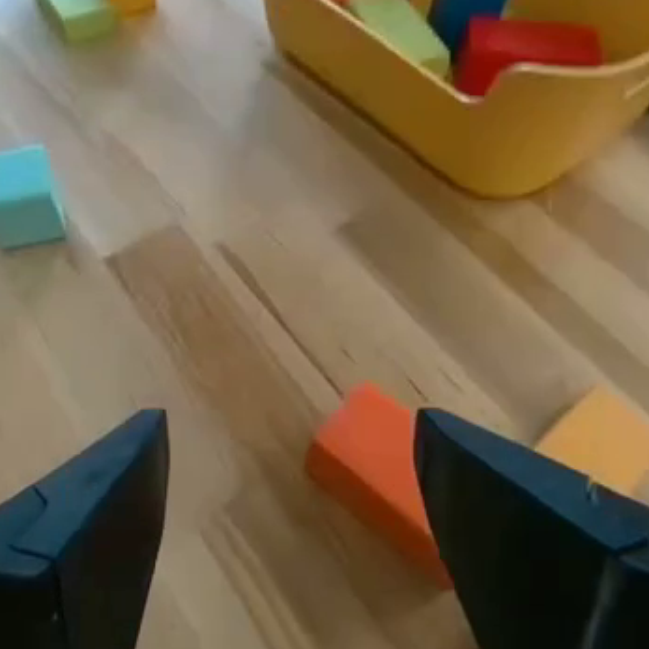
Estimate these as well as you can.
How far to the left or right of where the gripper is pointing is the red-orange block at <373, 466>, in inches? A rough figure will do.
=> right by 1 inch
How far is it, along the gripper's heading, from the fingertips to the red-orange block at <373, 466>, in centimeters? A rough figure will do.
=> approx. 6 centimeters
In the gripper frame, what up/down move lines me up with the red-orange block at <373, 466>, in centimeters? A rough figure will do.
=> down by 5 centimeters
